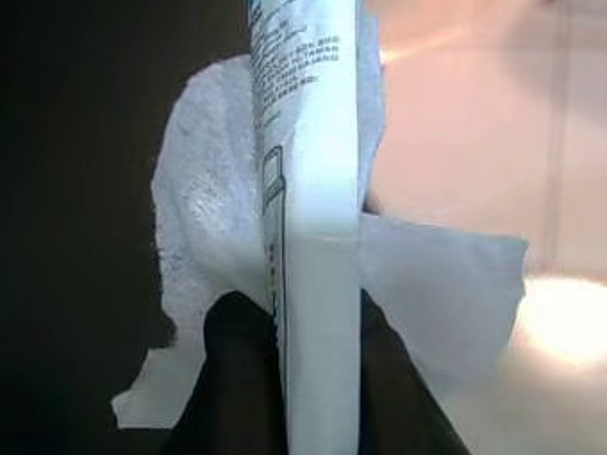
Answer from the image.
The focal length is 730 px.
Query: How far off is the spot at pixel (227, 141) from whoever took this picture, in centimetres? Reply in plain English.
Result: About 11.8cm.
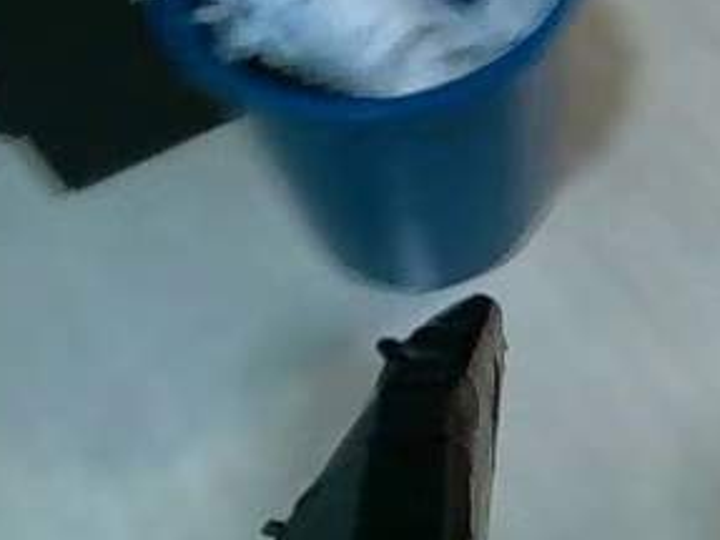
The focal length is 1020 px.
Query: How far off is the bin at (385, 41) from whoever took this picture, in centimetres? Reply in plain English.
Result: About 68.3cm.
